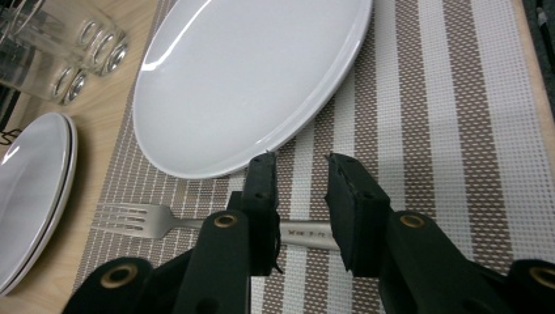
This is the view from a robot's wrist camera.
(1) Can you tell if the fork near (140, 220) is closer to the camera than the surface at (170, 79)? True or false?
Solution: true
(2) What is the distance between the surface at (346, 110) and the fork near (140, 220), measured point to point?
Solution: Looks like 6.6 inches.
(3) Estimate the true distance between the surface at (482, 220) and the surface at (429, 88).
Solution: ~2.5 inches
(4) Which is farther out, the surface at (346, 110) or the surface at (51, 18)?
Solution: My answer is the surface at (51, 18).
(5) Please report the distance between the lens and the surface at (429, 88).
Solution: 5.3 inches or so.
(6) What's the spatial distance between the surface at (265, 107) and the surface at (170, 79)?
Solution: 4.6 inches
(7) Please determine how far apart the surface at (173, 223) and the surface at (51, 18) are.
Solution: ~9.5 inches
